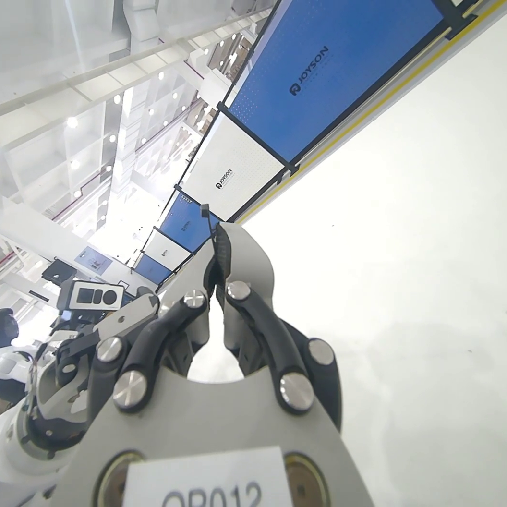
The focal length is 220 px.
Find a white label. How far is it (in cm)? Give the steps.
Position in the image: (250, 477)
Edges: (127, 476), (285, 476)
Size in the image = 285 − 127 = 158 px
Actual size ≈ 3.4 cm
Depth = focal length × actual size ÷ size in the image = 220 × 3.4 ÷ 158 = 4.7 cm
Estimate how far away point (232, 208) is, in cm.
260.2
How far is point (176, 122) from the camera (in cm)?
551.8
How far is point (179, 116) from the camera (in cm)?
552.0
